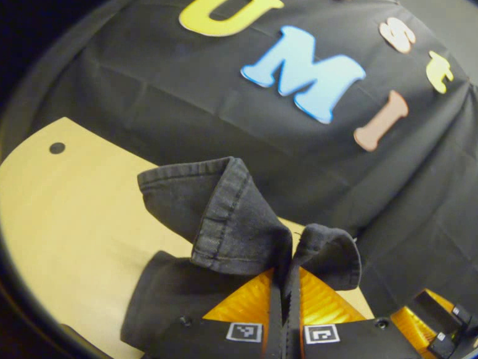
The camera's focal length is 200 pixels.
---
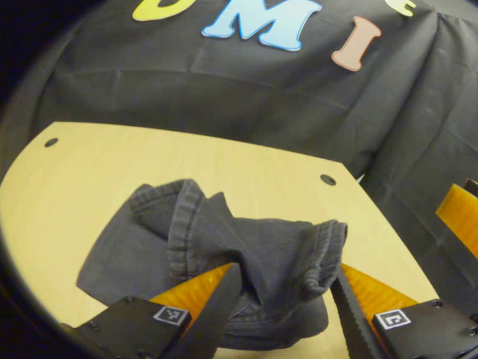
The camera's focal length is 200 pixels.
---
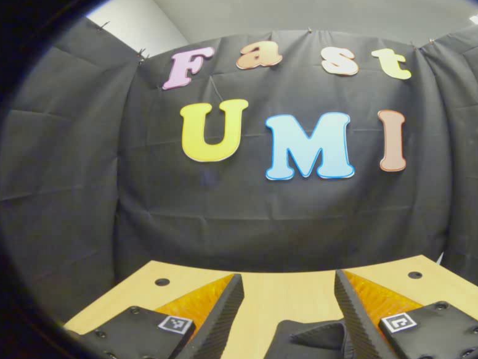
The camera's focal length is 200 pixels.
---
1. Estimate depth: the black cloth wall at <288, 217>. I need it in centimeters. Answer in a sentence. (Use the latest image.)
It's about 77.9 centimeters away.
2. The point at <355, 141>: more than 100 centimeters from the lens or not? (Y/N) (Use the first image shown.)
N
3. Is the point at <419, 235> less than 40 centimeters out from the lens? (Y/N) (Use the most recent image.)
N
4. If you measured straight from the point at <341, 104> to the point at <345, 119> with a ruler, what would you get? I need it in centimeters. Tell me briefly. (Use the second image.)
About 7.4 centimeters, straight-line.
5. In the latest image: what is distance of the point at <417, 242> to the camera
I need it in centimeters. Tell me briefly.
58.7 centimeters.
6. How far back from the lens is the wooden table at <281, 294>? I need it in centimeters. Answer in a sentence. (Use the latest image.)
I'd estimate 52.2 centimeters.
